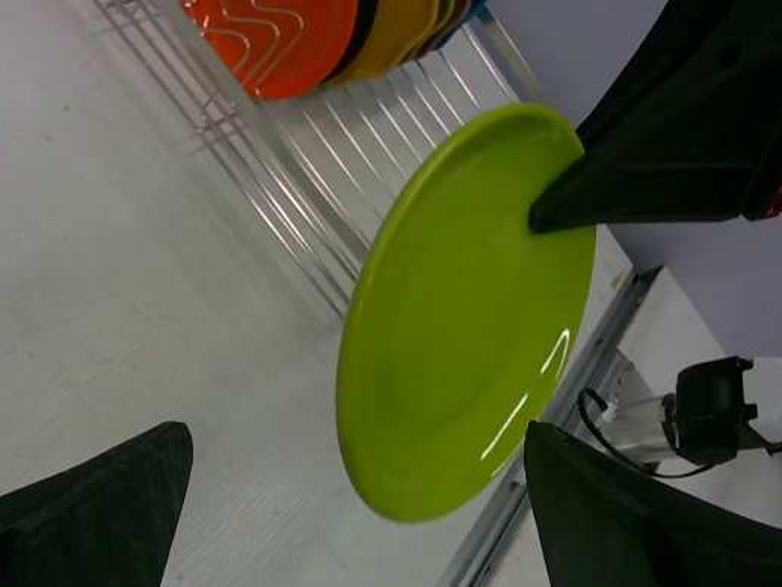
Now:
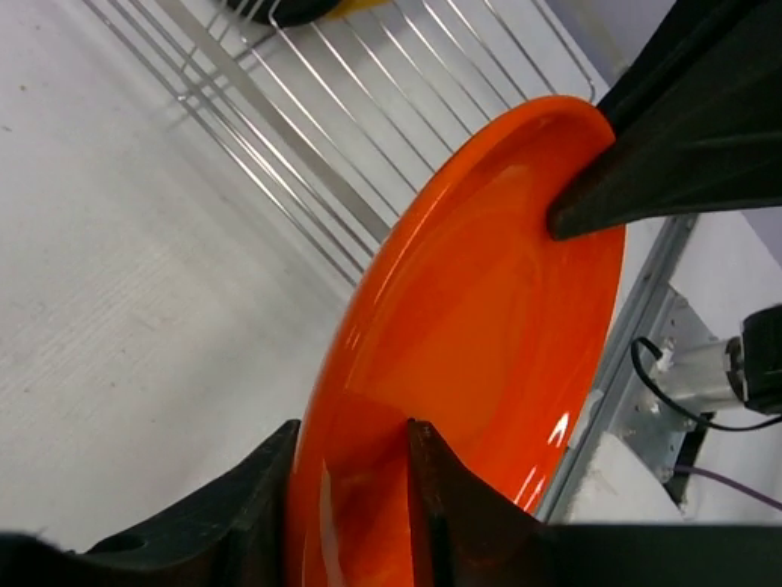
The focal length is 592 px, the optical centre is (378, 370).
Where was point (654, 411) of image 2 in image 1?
[602, 452]
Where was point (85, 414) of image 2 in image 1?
[79, 383]
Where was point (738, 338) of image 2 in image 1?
[673, 393]
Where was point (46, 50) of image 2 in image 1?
[90, 81]
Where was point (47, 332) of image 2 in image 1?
[56, 308]
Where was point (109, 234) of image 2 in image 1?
[122, 234]
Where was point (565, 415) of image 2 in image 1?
moved
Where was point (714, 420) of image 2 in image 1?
[655, 470]
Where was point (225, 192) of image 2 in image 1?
[227, 214]
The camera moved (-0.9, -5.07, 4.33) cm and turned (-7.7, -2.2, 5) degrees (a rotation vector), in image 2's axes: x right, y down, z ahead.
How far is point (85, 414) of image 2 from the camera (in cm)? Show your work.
Match in image 1: (79, 383)
Lens distortion: small
With the camera's turn undone = (79, 383) rotated by (7.7, 2.2, -5) degrees = (105, 328)
Disparity in y = 328 - 414 = -86 px
Pixels from centre = 328 - 370 = -42 px
Depth = (focal length * move down - pixels from centre * move ahead) / disparity = (592 * (-5.07) - (-42) * 4.33) / (-86) = (-3001.44 - (-181.86)) / (-86) = -2819.58 / (-86) = 32.8 cm
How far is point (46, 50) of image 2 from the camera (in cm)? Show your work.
Match in image 1: (90, 81)
Lens distortion: small
With the camera's turn undone = (90, 81) rotated by (7.7, 2.2, -5) degrees = (68, 10)
Disparity in y = 10 - 50 = -40 px
Pixels from centre = 10 - 370 = -360 px
Depth = (focal length * move down - pixels from centre * move ahead) / disparity = (592 * (-5.07) - (-360) * 4.33) / (-40) = (-3001.44 - (-1558.8)) / (-40) = -1442.64 / (-40) = 36.1 cm
